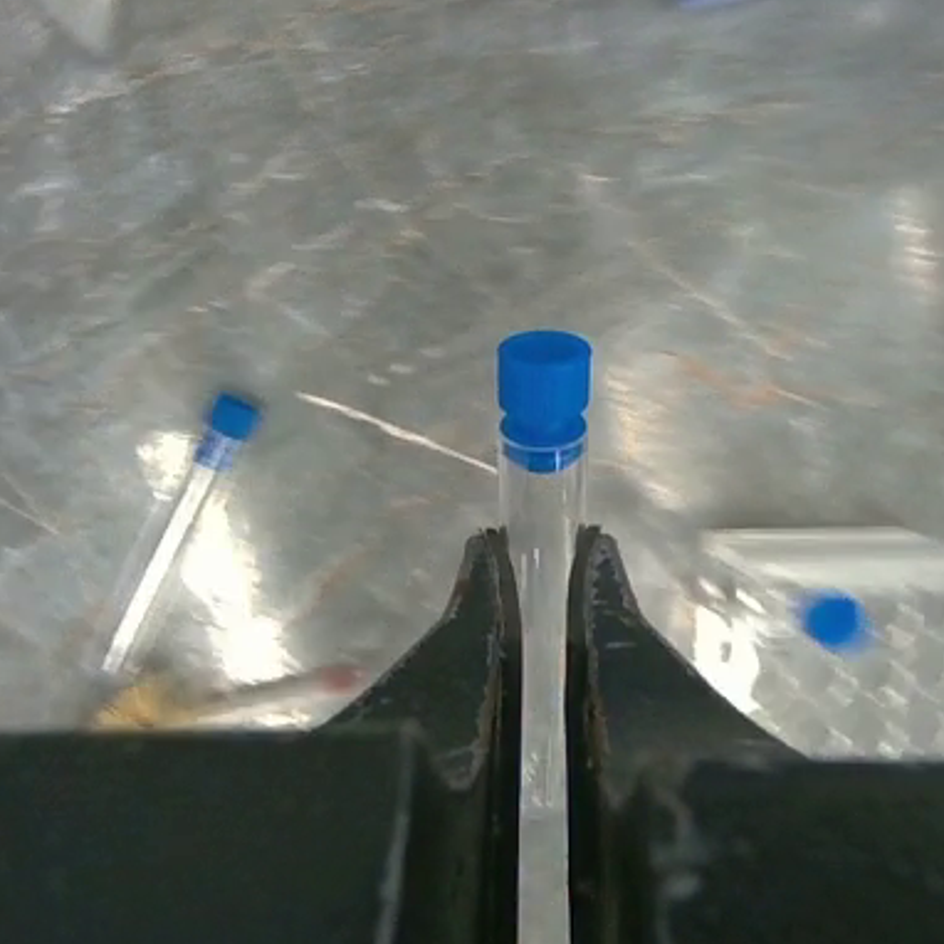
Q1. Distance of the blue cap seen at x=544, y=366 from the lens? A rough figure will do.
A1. about 5 inches

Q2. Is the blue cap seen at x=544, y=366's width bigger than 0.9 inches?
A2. no

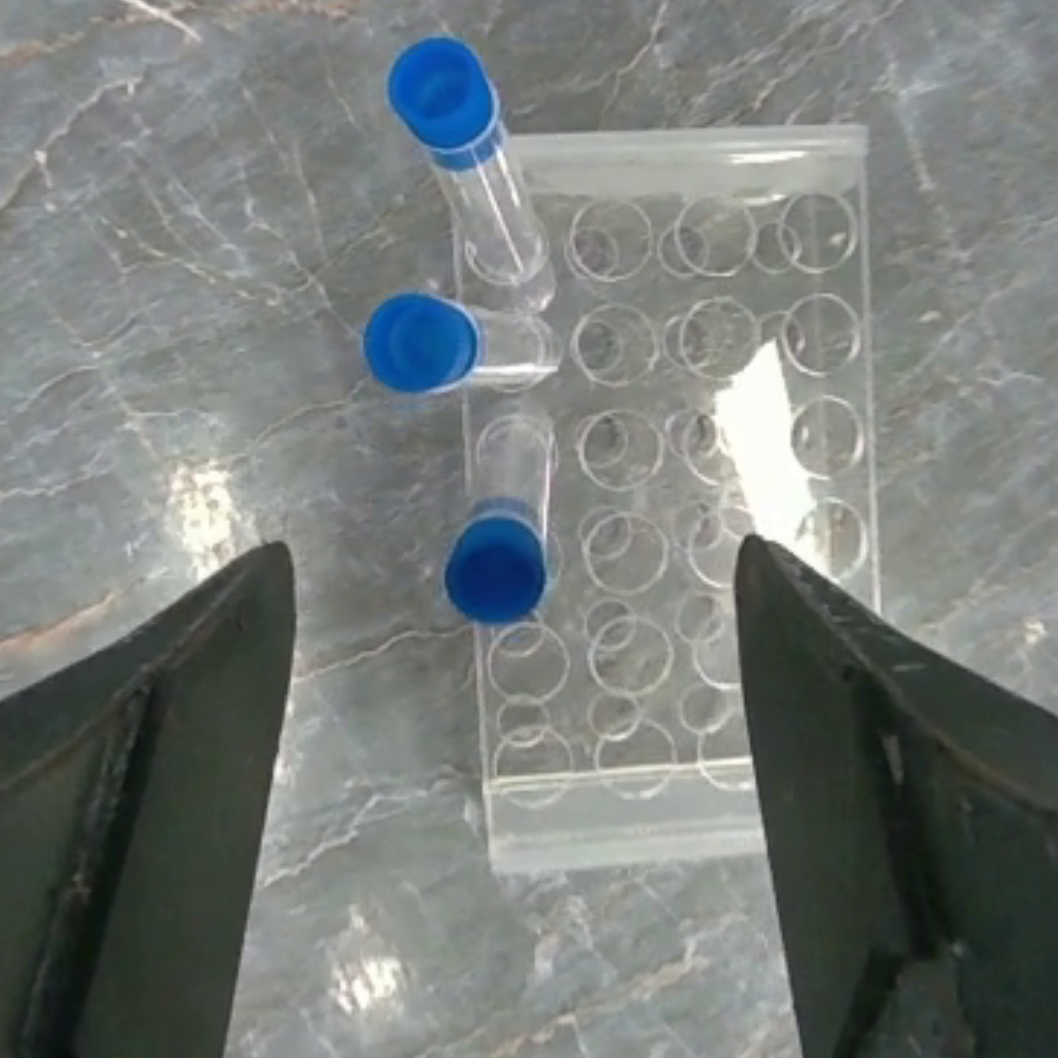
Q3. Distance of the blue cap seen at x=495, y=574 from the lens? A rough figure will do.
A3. about 6 inches

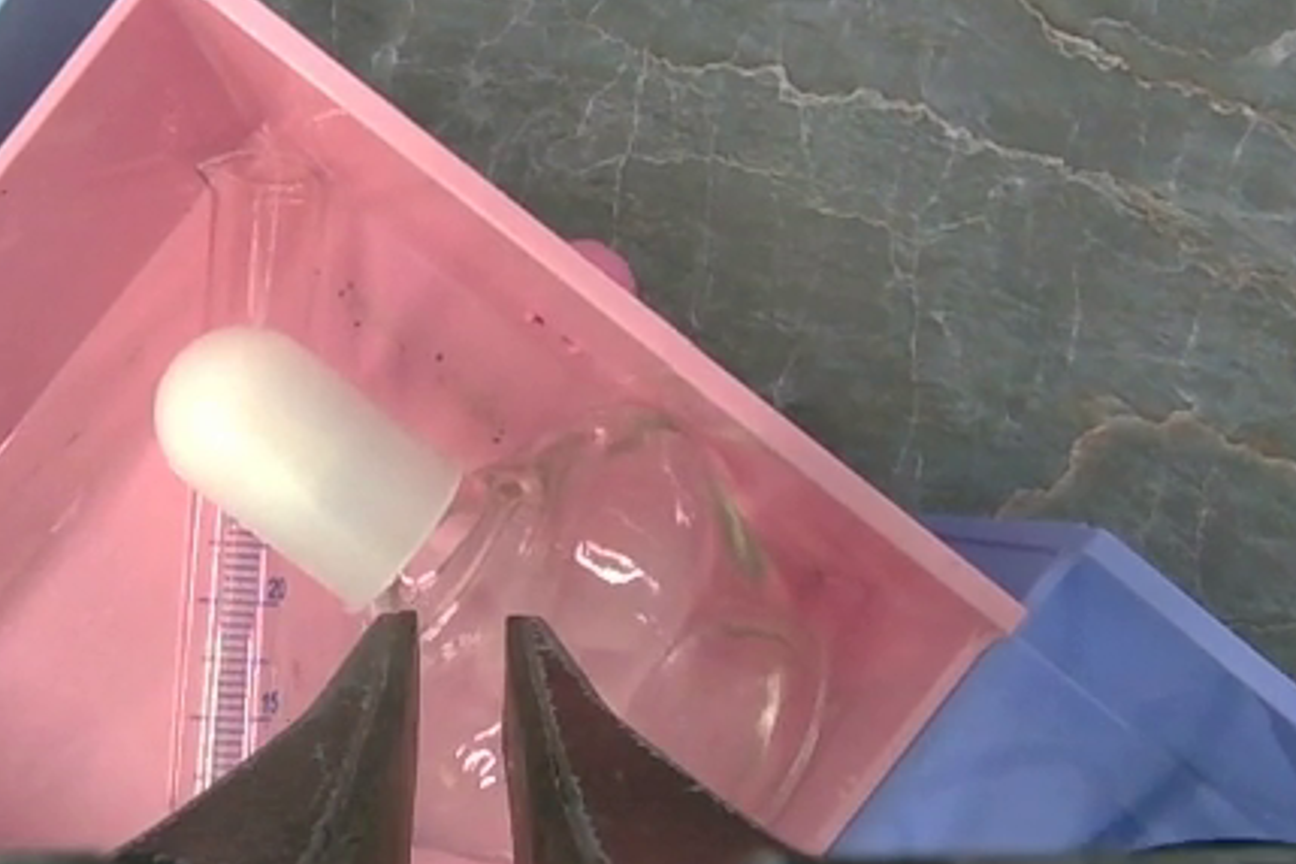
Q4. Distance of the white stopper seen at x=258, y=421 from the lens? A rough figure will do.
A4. about 7 inches

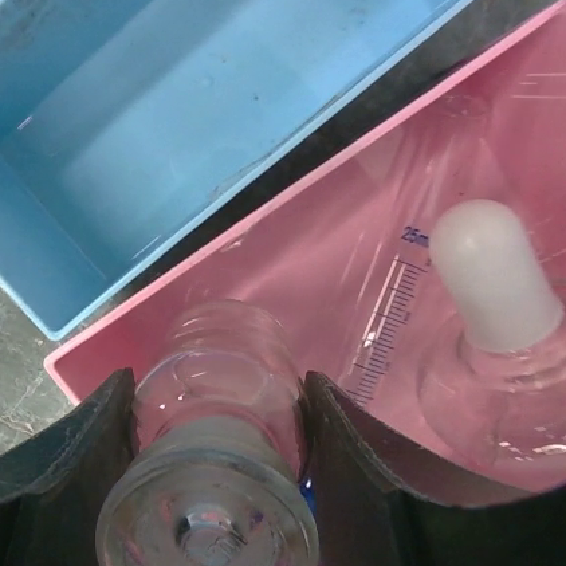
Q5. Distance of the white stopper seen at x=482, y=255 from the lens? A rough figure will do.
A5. about 6 inches

